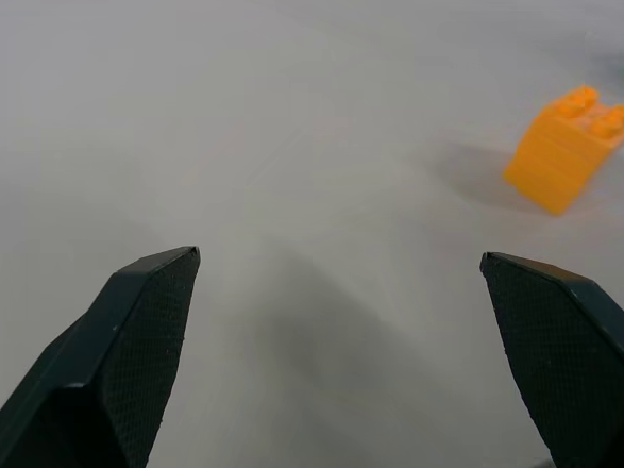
When you look at this photo, can you tell me which of the two, the surface at (322, 354) or the surface at (174, 320), is positioned farther away from the camera that took it?
The surface at (322, 354).
Tell me which of the surface at (318, 286) and the surface at (147, 278) is more distant from the lens.
The surface at (318, 286).
Is the surface at (588, 350) set back farther from the camera than the surface at (329, 320)?
No.
Give me the range from the camera to the surface at (550, 289). A rough figure will do.
About 75 millimeters.
